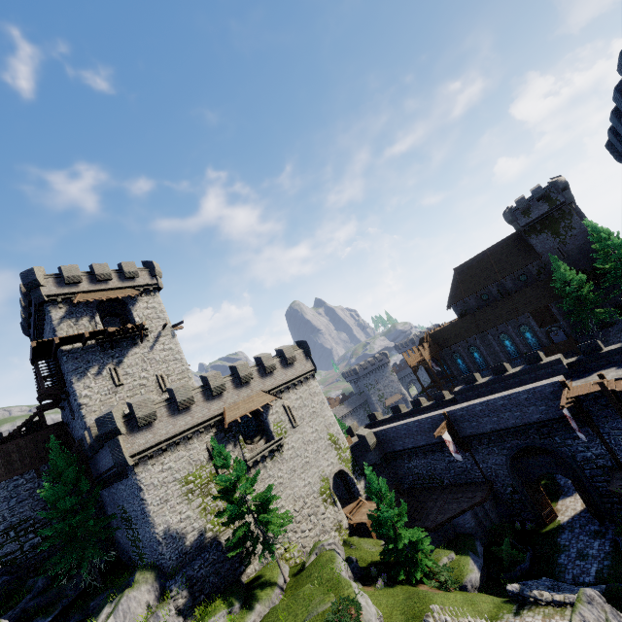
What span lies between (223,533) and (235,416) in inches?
325

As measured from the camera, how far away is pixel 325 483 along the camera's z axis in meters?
30.2

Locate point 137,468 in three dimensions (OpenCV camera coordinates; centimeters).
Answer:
(-1209, 1101, 2167)

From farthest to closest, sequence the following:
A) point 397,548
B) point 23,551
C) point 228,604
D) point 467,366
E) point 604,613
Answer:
point 467,366 > point 23,551 > point 397,548 > point 228,604 > point 604,613

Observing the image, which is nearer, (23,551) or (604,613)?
(604,613)

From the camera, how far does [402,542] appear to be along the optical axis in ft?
72.3

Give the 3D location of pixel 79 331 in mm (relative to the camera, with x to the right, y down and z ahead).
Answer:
(-20997, 1893, 28172)

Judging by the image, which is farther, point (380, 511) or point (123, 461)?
point (380, 511)

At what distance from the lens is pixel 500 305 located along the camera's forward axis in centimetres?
4825

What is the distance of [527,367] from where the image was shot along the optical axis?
27.7 meters

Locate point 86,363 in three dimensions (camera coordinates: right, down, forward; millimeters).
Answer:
(-19793, 4660, 27359)

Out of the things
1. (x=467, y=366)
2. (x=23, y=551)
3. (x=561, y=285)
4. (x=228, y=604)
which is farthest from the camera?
(x=467, y=366)

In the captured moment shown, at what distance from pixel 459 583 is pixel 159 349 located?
30.8 meters

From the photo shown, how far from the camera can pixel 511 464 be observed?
88.4 ft

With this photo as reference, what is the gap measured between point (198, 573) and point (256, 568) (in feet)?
13.8

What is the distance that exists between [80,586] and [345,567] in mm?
19358

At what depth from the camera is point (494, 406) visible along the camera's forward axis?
26.7m

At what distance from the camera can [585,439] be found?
21203mm

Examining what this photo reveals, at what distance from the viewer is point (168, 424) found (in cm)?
2384

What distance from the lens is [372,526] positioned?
77.0 ft

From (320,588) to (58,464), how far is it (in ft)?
72.5

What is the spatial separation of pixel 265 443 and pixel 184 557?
392 inches
